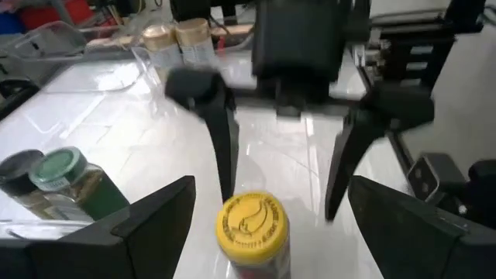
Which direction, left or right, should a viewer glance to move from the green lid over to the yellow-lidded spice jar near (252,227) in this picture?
Right
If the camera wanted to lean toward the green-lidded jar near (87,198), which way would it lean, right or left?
Left
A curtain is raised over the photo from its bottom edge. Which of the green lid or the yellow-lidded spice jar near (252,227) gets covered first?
The yellow-lidded spice jar
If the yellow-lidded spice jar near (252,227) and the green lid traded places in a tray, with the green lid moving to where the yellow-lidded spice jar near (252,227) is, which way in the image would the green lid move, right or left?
Right
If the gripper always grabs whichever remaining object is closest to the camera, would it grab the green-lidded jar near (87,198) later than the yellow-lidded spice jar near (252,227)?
Yes
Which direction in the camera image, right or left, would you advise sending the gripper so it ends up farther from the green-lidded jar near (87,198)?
Right
